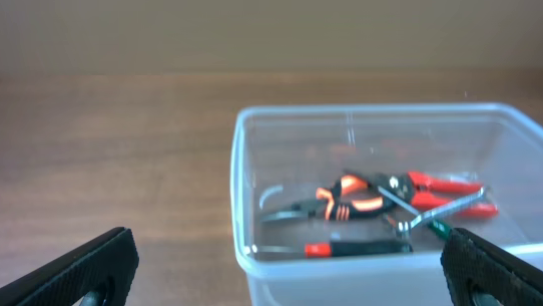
1. Is the container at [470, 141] positioned to the left or right of the gripper in this frame?
The container is positioned to the gripper's right.
2. would 40 centimeters of forward travel leave the gripper short of the container
Nope.
